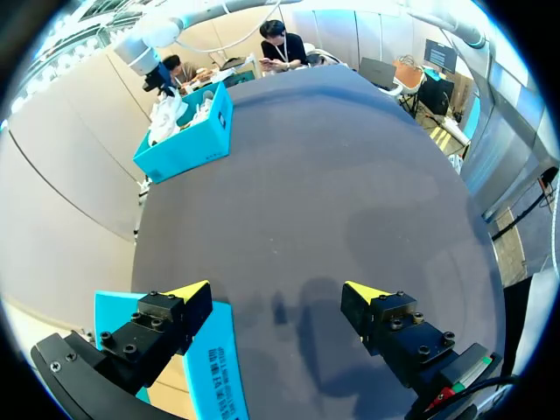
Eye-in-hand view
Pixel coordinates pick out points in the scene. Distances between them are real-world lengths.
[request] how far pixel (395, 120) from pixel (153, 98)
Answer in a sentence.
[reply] The Euclidean distance from pixel (395, 120) to pixel (153, 98) measures 276.1 centimeters.
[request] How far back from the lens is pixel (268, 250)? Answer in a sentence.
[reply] Pixel (268, 250) appears at a camera distance of 35.3 centimeters.
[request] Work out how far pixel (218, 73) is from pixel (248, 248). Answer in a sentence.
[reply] Between pixel (218, 73) and pixel (248, 248), the distance is 176.1 centimeters.
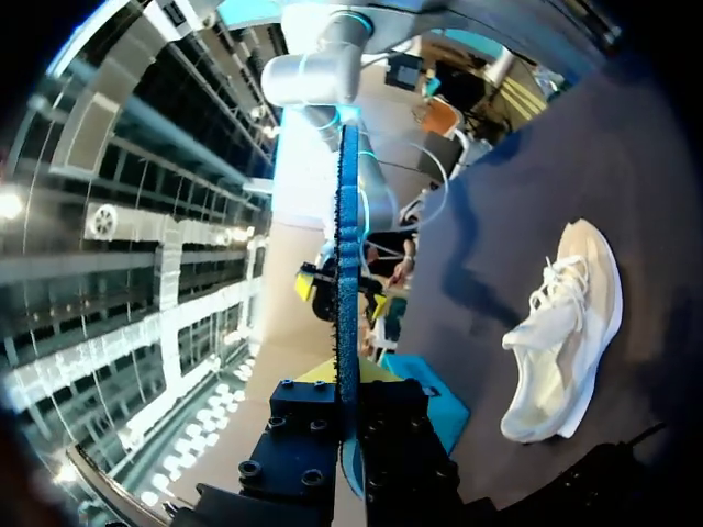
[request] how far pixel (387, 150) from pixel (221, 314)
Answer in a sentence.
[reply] The Euclidean distance from pixel (387, 150) to pixel (221, 314) measures 605.9 centimeters.
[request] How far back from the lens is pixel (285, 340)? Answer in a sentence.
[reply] Pixel (285, 340) appears at a camera distance of 271.9 centimeters.
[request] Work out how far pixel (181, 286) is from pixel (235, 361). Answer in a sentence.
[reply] Between pixel (181, 286) and pixel (235, 361), the distance is 293.3 centimeters.
